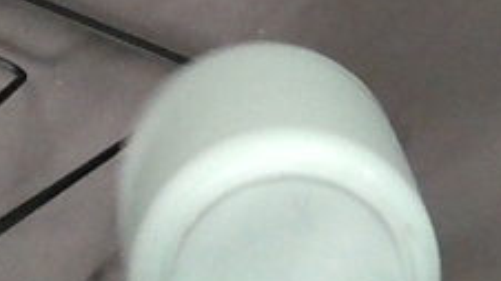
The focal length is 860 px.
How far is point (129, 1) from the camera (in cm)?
30.4
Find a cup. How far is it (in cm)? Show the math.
Pixel: (278, 233)
Endpoints: (123, 256), (431, 221)
Size in the image = sqrt((431 - 123)**2 + (256 - 221)**2) = 310 px
True size ~ 5.5 cm
Distance from the camera = focal length * true size / size in the image = 860 * 5.5 / 310 = 15.3 cm
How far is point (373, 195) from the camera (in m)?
0.149
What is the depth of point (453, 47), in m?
0.307
